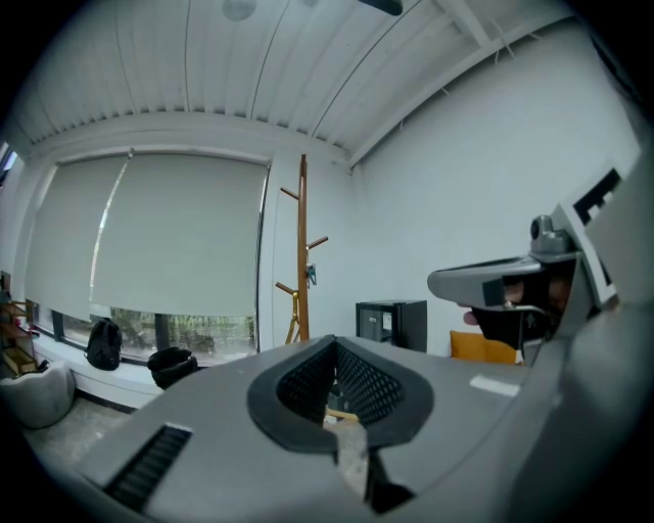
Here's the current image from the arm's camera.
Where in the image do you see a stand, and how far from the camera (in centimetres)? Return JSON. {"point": [304, 256], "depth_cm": 54}
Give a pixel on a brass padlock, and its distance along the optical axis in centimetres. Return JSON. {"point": null, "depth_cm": null}
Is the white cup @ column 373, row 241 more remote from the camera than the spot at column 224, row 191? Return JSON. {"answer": null}
